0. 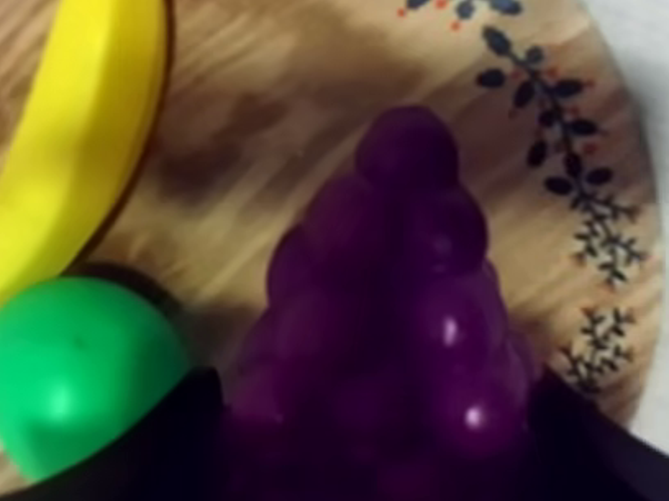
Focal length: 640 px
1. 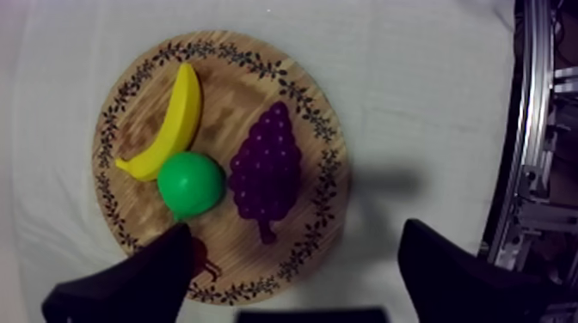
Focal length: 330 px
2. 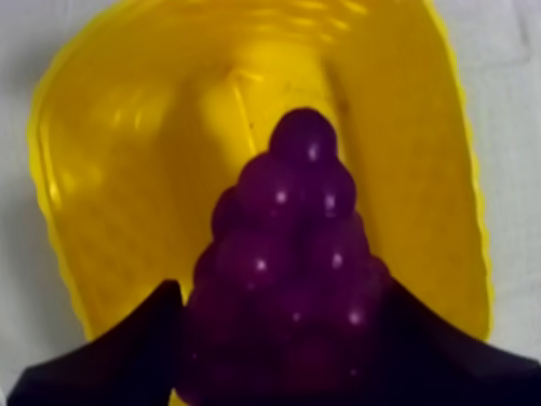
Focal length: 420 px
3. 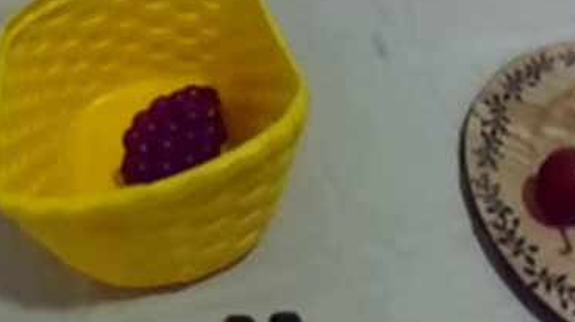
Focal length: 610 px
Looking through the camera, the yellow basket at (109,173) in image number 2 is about 23cm away.
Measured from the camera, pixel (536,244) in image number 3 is 38cm away.
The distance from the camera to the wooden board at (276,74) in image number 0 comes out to 18cm.
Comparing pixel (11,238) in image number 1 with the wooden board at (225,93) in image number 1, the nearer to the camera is the wooden board at (225,93) in image number 1.
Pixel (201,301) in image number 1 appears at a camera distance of 39cm.
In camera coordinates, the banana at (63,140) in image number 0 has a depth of 15cm.
